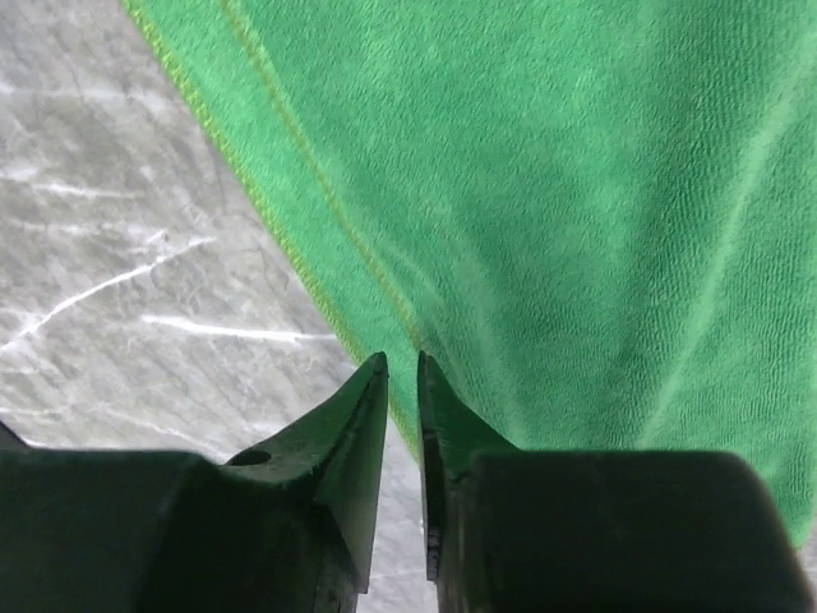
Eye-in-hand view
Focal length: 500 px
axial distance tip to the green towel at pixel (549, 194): 3.5 cm
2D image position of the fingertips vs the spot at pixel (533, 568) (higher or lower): higher
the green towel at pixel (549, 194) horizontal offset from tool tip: right by 4.3 cm
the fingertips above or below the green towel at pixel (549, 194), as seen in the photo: below
